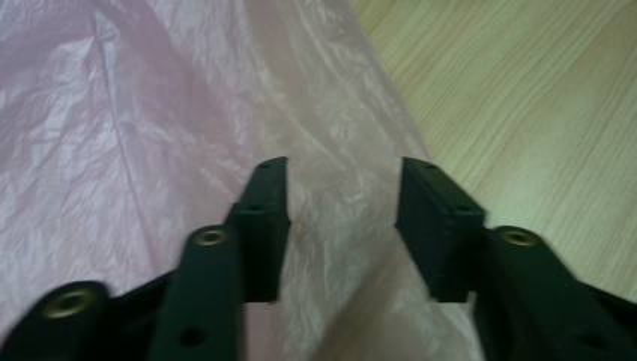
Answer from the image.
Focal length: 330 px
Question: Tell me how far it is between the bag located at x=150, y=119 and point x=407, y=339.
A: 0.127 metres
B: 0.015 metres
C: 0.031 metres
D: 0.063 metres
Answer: A

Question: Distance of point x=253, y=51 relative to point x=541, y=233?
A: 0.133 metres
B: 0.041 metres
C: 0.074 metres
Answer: A

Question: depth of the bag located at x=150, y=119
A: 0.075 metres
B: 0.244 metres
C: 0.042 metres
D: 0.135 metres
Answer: D

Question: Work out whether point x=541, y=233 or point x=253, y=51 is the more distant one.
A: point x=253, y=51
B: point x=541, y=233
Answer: A

